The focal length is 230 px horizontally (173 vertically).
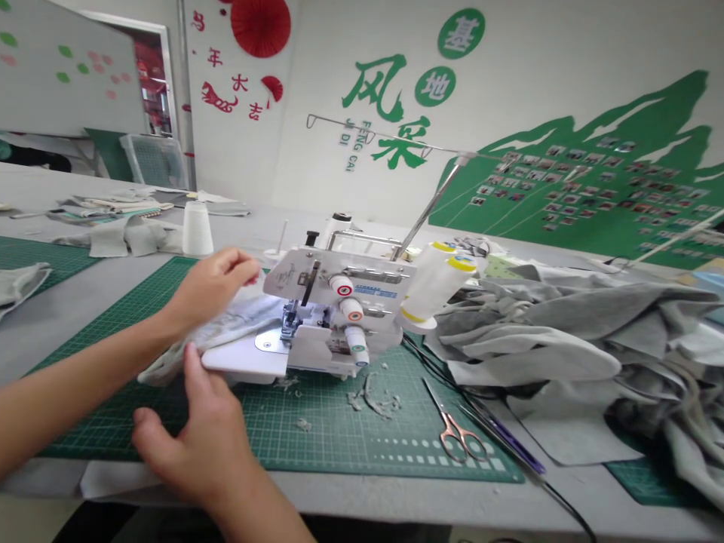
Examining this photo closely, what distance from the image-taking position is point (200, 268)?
196mm

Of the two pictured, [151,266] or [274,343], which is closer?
[274,343]

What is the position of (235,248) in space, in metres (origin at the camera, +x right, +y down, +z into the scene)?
(-0.139, -0.033, 0.234)

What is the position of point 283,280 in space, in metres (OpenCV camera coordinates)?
(-0.088, 0.014, 0.250)

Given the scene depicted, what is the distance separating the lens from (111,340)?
0.15m

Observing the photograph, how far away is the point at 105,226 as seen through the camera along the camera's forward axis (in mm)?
447

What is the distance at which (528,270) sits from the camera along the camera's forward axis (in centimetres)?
64.2

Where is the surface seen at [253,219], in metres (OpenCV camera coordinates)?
(-1.635, -1.050, 3.247)

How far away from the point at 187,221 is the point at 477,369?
69.0 cm

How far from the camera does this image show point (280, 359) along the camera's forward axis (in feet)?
0.80

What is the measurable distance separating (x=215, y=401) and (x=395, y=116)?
123.69 inches

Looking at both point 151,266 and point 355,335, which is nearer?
point 355,335

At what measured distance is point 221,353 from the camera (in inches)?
8.78

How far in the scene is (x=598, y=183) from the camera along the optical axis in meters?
3.59

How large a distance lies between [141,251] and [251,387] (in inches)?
20.27

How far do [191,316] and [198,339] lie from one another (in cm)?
7.7

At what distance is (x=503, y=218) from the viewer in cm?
392.0

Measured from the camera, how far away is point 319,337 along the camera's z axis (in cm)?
29.9

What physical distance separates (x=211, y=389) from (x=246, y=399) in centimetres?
10.8

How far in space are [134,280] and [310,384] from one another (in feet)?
1.44
